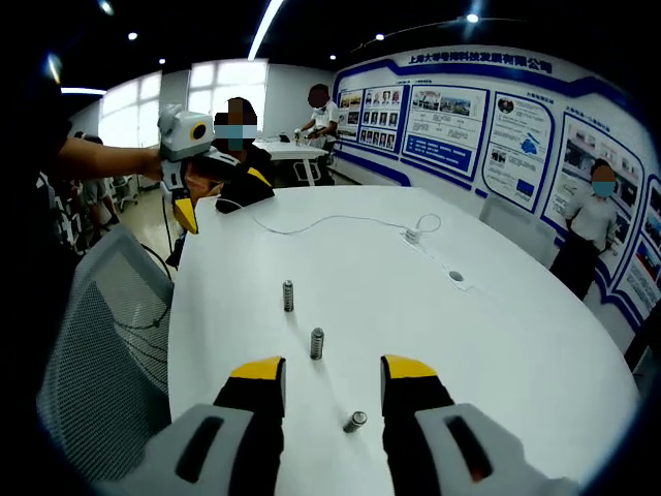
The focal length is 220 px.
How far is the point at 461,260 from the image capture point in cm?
53.2

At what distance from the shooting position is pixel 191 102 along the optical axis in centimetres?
278.5

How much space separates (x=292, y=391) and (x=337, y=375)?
0.06m

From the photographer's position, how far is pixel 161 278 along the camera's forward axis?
1.044 feet

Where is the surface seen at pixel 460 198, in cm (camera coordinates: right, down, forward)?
(137.8, -62.8, 204.7)

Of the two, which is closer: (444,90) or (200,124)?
(200,124)

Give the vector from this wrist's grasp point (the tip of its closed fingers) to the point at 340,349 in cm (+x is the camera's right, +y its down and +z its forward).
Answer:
(0.5, 6.9, 16.0)

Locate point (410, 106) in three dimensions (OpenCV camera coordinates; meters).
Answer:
(1.007, -1.968, 2.257)

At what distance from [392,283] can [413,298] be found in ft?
0.17

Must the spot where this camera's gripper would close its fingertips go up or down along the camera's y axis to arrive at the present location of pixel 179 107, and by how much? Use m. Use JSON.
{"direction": "up", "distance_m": 0.272}

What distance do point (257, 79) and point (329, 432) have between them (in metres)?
4.95

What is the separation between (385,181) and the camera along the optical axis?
313.1 centimetres

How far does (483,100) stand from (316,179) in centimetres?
215.7

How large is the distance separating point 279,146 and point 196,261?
2.47 meters

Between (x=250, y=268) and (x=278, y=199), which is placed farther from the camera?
(x=278, y=199)

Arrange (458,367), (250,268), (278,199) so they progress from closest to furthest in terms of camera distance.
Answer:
1. (458,367)
2. (250,268)
3. (278,199)

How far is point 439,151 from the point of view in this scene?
211.4 centimetres

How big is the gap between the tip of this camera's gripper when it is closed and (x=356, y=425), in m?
0.10

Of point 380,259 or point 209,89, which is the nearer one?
point 380,259

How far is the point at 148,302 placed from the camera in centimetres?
27.5

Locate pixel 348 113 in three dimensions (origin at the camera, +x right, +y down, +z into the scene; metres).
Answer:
(0.278, -2.743, 3.534)

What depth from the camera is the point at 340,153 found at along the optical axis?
415.1 centimetres

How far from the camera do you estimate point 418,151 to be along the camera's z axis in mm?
2393

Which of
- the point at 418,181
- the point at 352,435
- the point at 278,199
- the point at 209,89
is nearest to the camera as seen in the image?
the point at 352,435

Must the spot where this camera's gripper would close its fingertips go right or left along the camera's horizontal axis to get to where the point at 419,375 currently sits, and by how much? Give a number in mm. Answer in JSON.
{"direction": "right", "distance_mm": 33}

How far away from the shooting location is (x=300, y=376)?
243mm

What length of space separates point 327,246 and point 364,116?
141.23 inches
